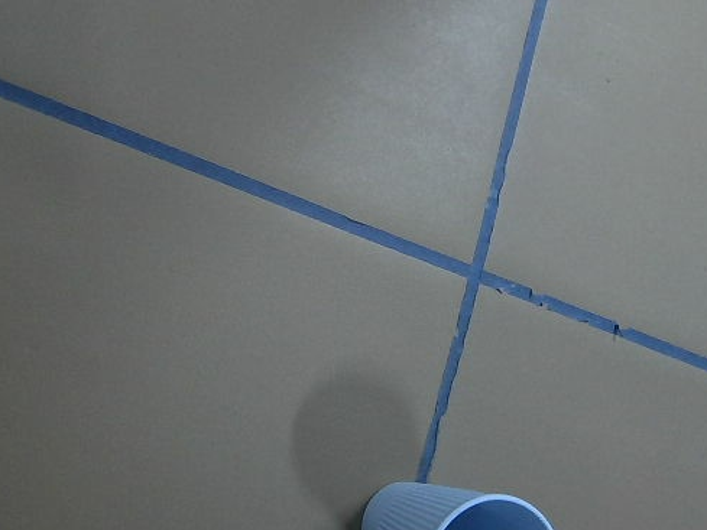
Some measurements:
What's the distance from my viewpoint to the surface at (294, 182)?
(A) 26.5 cm
(B) 70.4 cm
(C) 43.2 cm
(D) 16.3 cm
Answer:
C
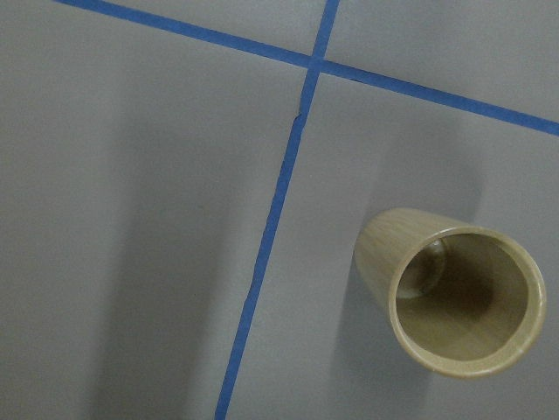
What's the distance from my viewpoint to the surface at (275, 210)?
(A) 34.0 cm
(B) 58.5 cm
Answer:
A
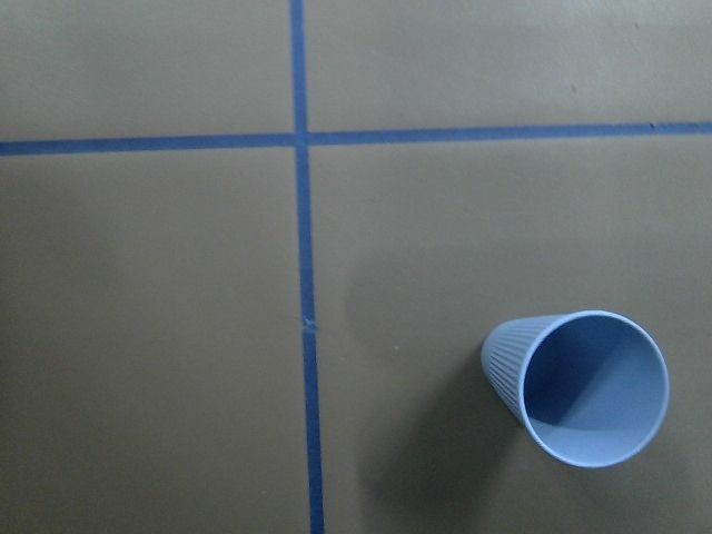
What's the distance from my viewpoint to the surface at (313, 399)?
(A) 24.0 cm
(B) 36.1 cm
Answer:
B
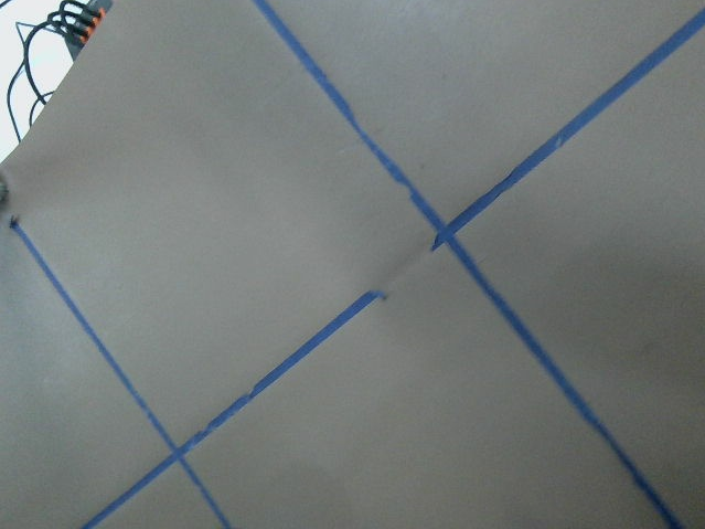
What's the distance from my viewpoint to the surface at (628, 86)?
(A) 62.7 cm
(B) 37.9 cm
(C) 103.7 cm
Answer:
B
